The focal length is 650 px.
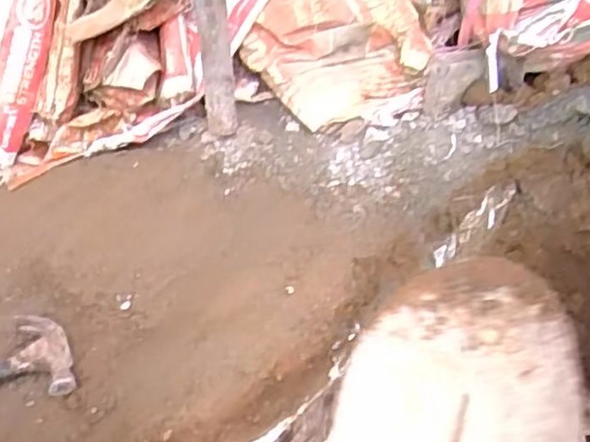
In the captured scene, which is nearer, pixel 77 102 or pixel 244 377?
pixel 244 377

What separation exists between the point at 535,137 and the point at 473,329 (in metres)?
0.624

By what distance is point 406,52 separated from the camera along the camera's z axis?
3.615 feet

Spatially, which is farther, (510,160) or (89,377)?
(510,160)

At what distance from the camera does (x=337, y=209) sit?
37.28 inches

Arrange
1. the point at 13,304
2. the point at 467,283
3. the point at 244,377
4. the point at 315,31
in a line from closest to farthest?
1. the point at 467,283
2. the point at 244,377
3. the point at 13,304
4. the point at 315,31

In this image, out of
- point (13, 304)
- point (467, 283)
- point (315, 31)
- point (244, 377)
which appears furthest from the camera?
point (315, 31)

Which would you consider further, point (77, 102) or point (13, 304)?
point (77, 102)

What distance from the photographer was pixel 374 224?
0.924m

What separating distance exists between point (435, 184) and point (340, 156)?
152 millimetres

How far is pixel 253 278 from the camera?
2.803ft

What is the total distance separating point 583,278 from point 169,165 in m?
0.785

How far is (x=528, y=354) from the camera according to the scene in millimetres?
528

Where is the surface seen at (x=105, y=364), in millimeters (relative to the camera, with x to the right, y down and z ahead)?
(-237, 179, 808)

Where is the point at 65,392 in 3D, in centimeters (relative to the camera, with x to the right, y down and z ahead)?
(-27.3, 20.4, 77.0)

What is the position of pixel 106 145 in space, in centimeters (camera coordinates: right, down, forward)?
(-32.2, -12.9, 109.9)

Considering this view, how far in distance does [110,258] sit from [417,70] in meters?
0.591

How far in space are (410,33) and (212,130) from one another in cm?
37.5

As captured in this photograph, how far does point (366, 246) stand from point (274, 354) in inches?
8.12

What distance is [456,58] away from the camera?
109.7cm

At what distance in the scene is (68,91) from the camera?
1.124 m

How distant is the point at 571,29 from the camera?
3.106 ft

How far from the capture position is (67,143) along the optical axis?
1106 millimetres
